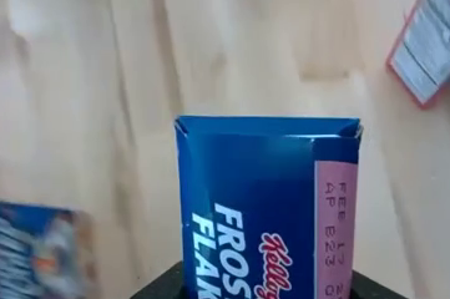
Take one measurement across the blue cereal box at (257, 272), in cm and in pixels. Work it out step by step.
Physical size ≈ 3.5 cm
Edge pixels: (185, 272), (350, 272)
Size in the image = 350 - 185 = 165 px
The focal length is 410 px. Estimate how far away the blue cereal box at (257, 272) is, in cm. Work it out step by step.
Distance from the camera = focal length * physical size / size in the image = 410 * 3.5 / 165 = 8.7 cm
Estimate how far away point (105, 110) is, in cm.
31.4
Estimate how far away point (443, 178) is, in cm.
26.9
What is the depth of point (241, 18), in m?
0.300
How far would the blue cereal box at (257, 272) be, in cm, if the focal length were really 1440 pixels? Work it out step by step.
Distance from the camera = focal length * physical size / size in the image = 1440 * 3.5 / 165 = 30.5 cm
